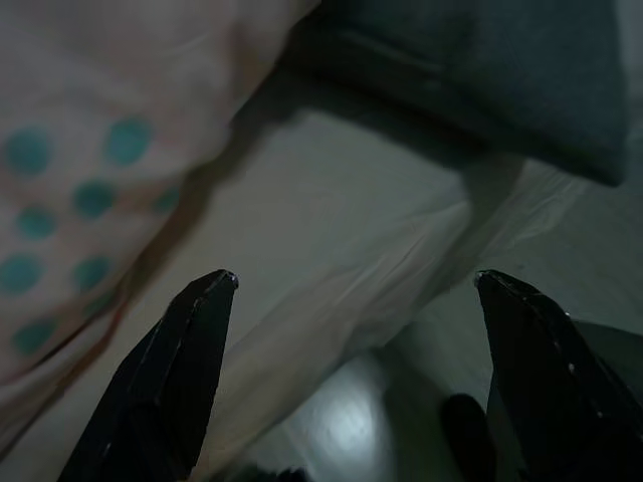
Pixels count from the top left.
In this image, point <420, 239> is behind point <199, 25> by roughly 15.1 cm.
The distance between the lens and point <75, 388> is 18.5 cm.
The depth of point <352, 463> exceeds that of point <567, 368> by 55.0 cm.
Along the camera's viewing axis, point <12, 343> is 13.8 cm out.
The distance from the camera to point <256, 242> is 23.4 cm.
The real-world distance between point <12, 343> and point <199, 25> is approximately 12.4 cm.
Measured in 3D, the distance from point <256, 242> to point <75, 388> is 11.0 cm.
